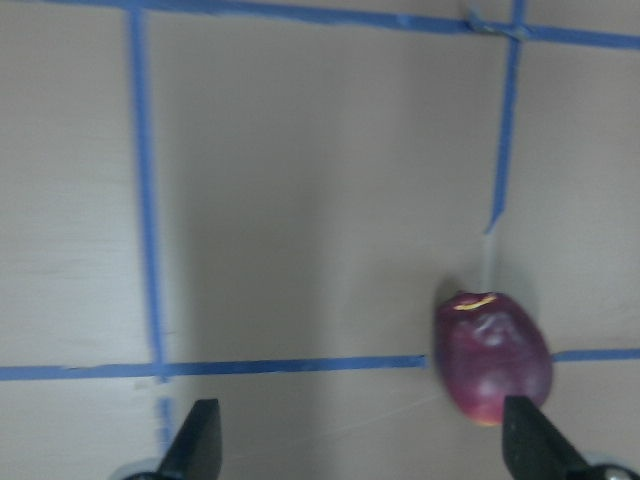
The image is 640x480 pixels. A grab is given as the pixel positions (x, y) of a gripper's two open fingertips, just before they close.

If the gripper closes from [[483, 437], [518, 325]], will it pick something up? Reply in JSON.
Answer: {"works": false, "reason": "slips"}

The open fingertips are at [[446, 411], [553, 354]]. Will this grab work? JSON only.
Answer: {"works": true}

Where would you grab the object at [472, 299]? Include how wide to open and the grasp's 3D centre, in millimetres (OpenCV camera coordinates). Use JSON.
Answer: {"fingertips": [[431, 379], [551, 335]], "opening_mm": 89, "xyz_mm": [116, 79, 318]}

